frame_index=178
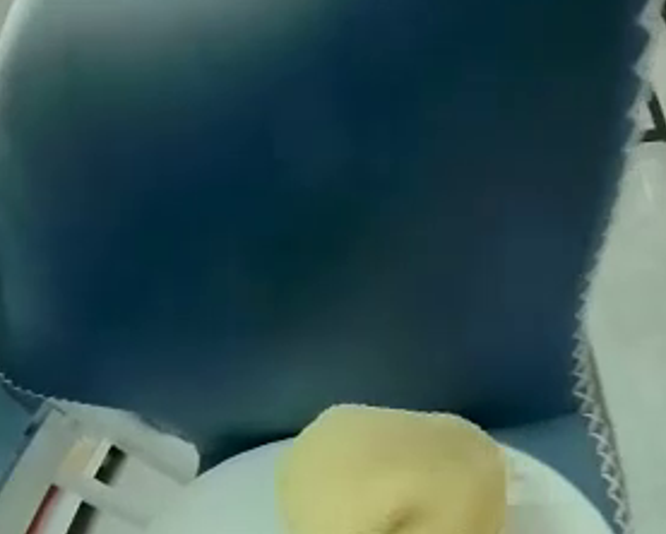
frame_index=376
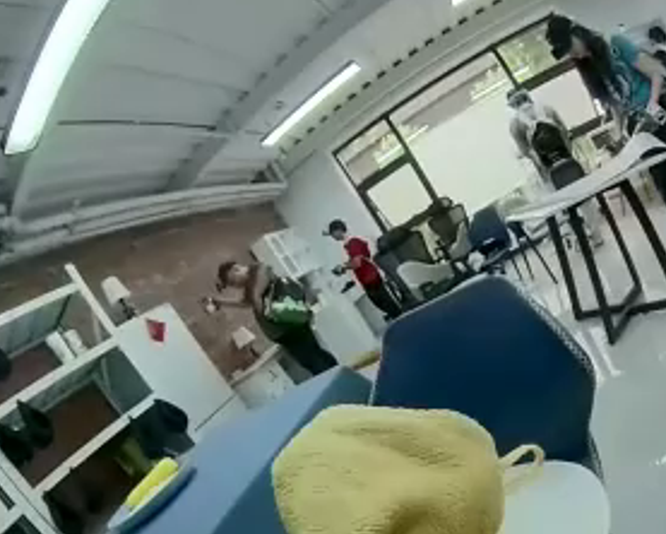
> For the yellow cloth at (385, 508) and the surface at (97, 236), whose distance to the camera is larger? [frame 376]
The surface at (97, 236)
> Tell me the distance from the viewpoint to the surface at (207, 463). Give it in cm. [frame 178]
About 32.6 cm
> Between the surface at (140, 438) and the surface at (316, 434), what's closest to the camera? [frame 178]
The surface at (316, 434)
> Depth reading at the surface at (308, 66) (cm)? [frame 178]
About 10.9 cm
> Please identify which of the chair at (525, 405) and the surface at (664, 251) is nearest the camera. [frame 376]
The chair at (525, 405)
